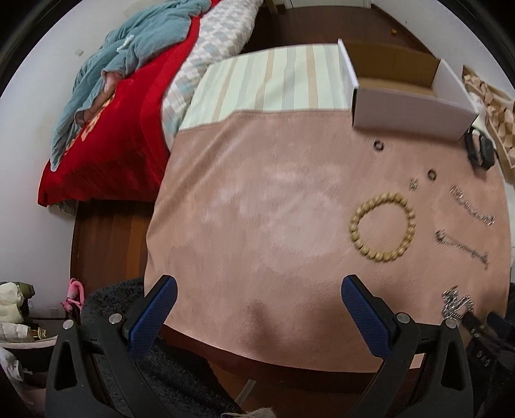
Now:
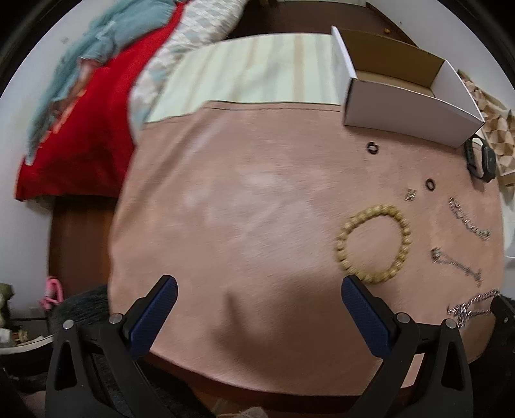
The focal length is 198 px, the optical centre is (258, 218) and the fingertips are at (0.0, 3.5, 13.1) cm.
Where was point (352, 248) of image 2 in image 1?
[364, 230]
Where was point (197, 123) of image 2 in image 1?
[227, 129]
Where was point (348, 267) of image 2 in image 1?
[361, 246]
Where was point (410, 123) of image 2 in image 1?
[410, 122]
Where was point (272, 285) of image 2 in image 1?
[296, 263]
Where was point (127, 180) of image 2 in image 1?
[163, 181]
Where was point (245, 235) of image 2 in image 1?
[273, 222]
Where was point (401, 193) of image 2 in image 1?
[405, 183]
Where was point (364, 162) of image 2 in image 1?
[372, 158]
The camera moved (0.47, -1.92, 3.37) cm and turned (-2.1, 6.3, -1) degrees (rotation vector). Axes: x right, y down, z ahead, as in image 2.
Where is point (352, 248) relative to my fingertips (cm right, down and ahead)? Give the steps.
Same point in image 1: (364, 230)
Lens distortion: too large to triangulate
Depth ≈ 16.2 cm
Right of the camera ≈ 8.4 cm
Down from the camera ≈ 2.7 cm
Offset = (right, down, depth) - fingertips = (8.4, 2.7, 16.2) - (0.0, 3.5, 13.1) = (8.4, -0.8, 3.1) cm
Between the fingers? no
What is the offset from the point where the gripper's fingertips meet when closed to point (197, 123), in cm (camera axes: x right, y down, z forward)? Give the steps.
Same point in image 1: (227, 129)
Lens distortion: too large to triangulate
Depth ≈ 21.7 cm
Right of the camera ≈ -7.6 cm
Down from the camera ≈ -11.8 cm
Offset = (right, down, depth) - fingertips = (-7.6, -11.8, 21.7) - (0.0, 3.5, 13.1) = (-7.6, -15.3, 8.6) cm
Between the fingers? no
